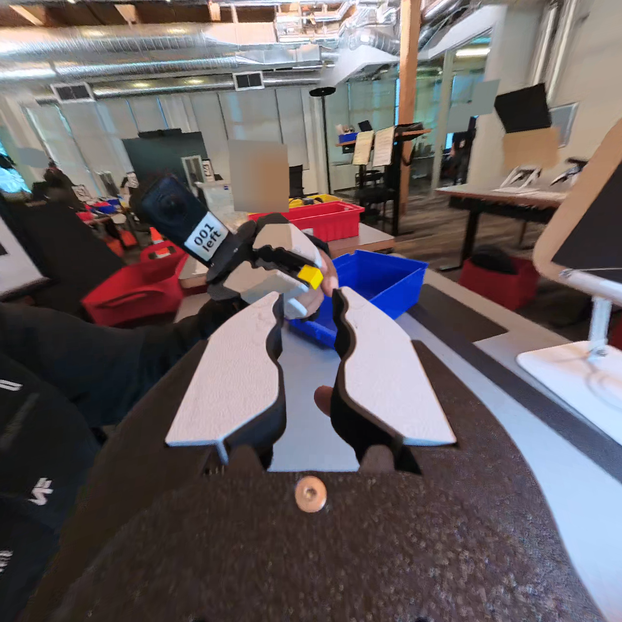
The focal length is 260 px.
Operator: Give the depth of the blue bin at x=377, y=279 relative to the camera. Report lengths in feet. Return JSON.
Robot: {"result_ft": 2.3}
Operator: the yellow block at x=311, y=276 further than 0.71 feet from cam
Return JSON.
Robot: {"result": false}
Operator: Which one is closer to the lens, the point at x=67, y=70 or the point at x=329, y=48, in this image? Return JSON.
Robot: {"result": "point at x=67, y=70"}
